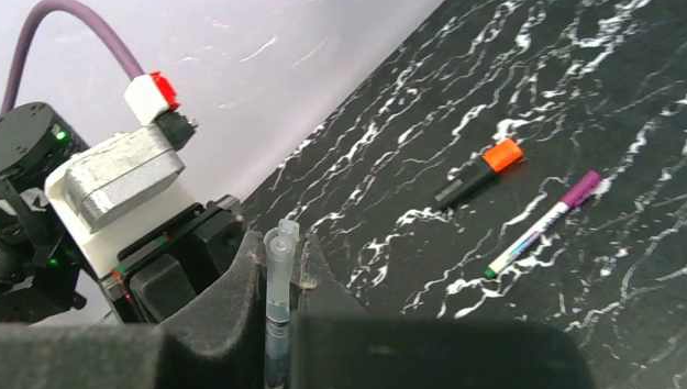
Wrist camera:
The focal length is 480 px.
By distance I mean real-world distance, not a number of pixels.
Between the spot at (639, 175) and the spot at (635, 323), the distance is 6 in.
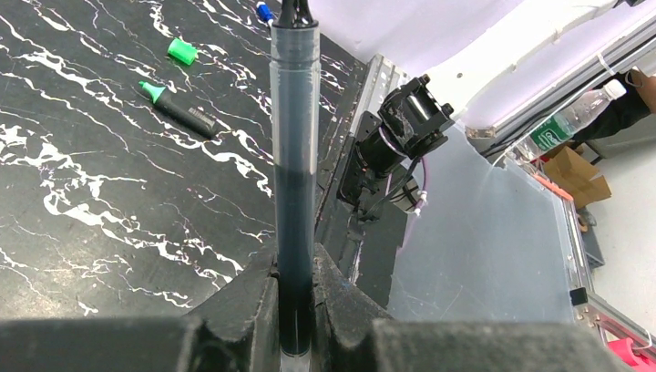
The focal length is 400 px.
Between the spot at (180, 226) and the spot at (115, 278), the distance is 3 in.
